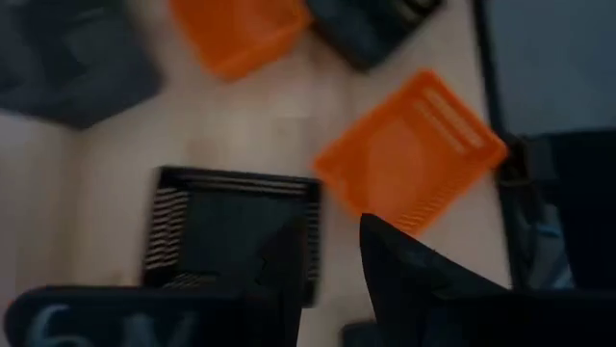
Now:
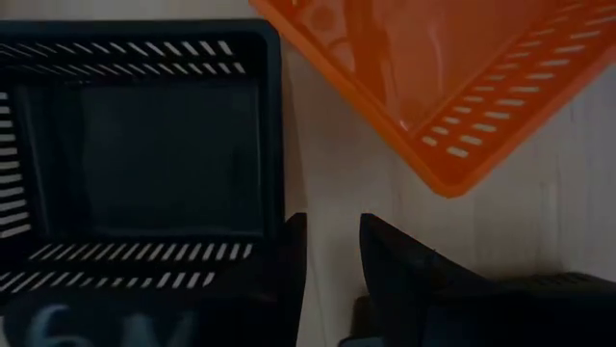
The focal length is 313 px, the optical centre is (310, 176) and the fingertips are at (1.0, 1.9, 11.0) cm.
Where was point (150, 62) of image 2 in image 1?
[260, 187]
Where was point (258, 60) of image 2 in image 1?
[313, 192]
